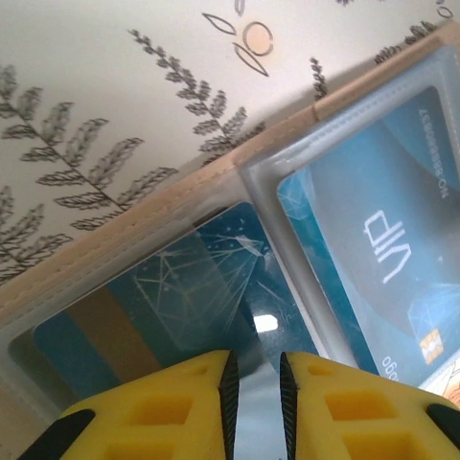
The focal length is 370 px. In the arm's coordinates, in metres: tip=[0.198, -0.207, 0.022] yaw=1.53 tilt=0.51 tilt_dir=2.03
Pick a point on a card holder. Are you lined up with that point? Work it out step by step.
Card holder: pixel (260, 231)
Going straight down, the gripper lands at: (256, 362)
Offset right in the image ≈ 0.001 m
Offset up in the image ≈ 0.034 m
Image right, in the arm's axes = (cos(yaw), sin(yaw)) = (cos(1.53), sin(1.53)) = (0.041, 0.999)
Image up, in the arm's axes = (-sin(yaw), cos(yaw)) = (-0.999, 0.041)
Move = offset right × image right + offset up × image up = 0.001 × (0.041, 0.999) + 0.034 × (-0.999, 0.041) = (-0.034, 0.002) m
Goal = tip + move = (0.198, -0.207) + (-0.034, 0.002) = (0.164, -0.205) m
Length of the move = √((-0.034)² + 0.002²) = 0.034 m
Lined up (within 0.02 m)? 0.034 ≥ 0.02, so no
